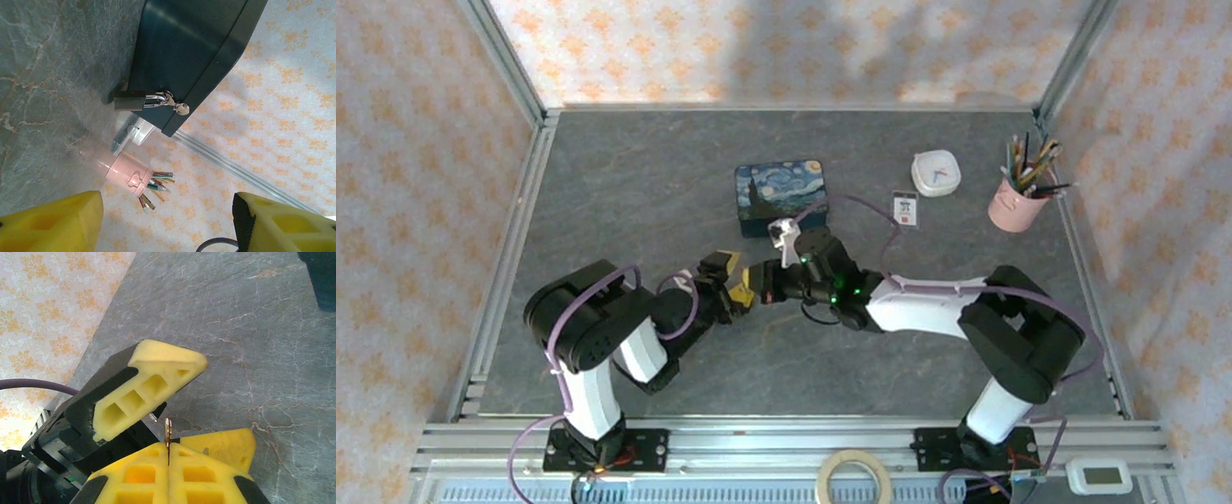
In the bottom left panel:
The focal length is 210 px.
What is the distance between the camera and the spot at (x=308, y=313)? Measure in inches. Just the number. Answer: 6.9
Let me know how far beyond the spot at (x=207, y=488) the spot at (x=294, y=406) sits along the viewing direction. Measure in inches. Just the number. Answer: 4.0
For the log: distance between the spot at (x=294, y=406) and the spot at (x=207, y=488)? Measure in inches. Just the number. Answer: 5.3
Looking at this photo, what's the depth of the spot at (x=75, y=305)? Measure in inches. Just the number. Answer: 20.8
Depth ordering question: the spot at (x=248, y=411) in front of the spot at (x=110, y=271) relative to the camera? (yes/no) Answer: Yes
